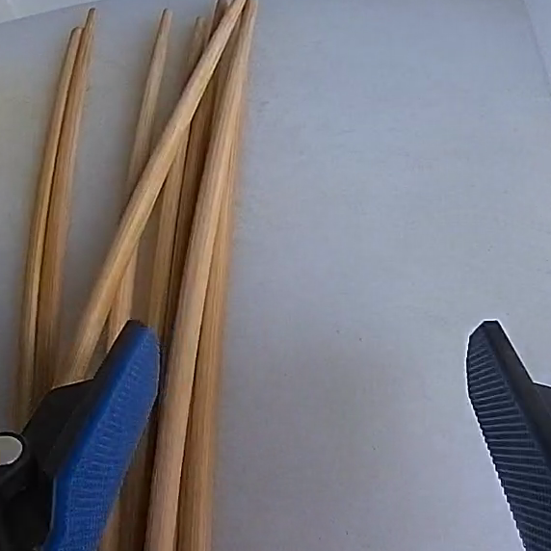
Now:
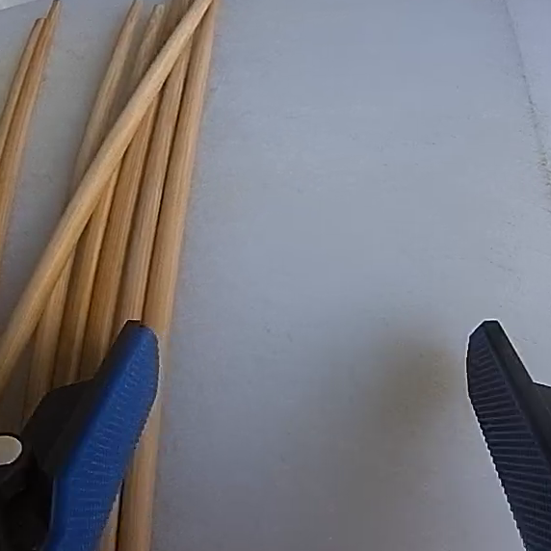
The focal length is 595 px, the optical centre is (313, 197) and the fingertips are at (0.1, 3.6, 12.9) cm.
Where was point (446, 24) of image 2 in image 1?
[478, 43]
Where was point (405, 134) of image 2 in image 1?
[446, 148]
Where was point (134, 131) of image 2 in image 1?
[178, 141]
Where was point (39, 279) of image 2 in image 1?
[110, 283]
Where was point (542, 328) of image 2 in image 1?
out of view
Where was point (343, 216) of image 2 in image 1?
[390, 224]
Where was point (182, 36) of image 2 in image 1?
[218, 49]
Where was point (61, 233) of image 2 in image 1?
[127, 239]
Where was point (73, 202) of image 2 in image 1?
[129, 208]
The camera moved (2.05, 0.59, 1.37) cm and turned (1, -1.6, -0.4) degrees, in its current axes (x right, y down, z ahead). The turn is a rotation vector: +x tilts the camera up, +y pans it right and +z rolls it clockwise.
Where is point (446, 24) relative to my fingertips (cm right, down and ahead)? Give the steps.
In image 1: (478, 43)
Lens distortion: noticeable, but triangulation still works here
Corrected for the turn = (478, 43) rotated by (-1, 1.6, 0.4) degrees = (496, 54)
Disparity in x = 496 − 446 = 50 px
Pixels from centre = 496 − 313 = 183 px
Depth = (focal length × move right − pixels from centre × move ahead) / disparity = (595 × 2.05 − 183 × 1.37) / 50 = (1219.75 − 250.71) / 50 = 969.04 / 50 = 19.4 cm
Right of the camera ≈ 4.5 cm
Down from the camera ≈ -5.9 cm
From the fingertips = (right, down, depth) − fingertips = (4.5, -5.9, 19.4) − (0.1, 3.6, 12.9) = (4.4, -9.5, 6.5) cm
Is that point where the fingertips would close? no
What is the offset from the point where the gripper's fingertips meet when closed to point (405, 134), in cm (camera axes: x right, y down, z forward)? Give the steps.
In image 1: (446, 148)
Lens distortion: small
Corrected for the turn = (446, 148) rotated by (-1, 1.6, 0.4) degrees = (464, 159)
Disparity in x = 464 − 405 = 59 px
Pixels from centre = 464 − 313 = 151 px
Depth = (focal length × move right − pixels from centre × move ahead) / disparity = (595 × 2.05 − 151 × 1.37) / 59 = (1219.75 − 206.87) / 59 = 1012.88 / 59 = 17.2 cm
Right of the camera = (x − centre x) × depth / focal length = (405 − 313) × 17.2 / 595 = 2.7 cm
Down from the camera = (y − centre y) × depth / focal length = (134 − 197) × 17.2 / 595 = -1.8 cm
From the fingertips = (right, down, depth) − fingertips = (2.7, -1.8, 17.2) − (0.1, 3.6, 12.9) = (2.6, -5.4, 4.3) cm
Is that point where the fingertips would close? no
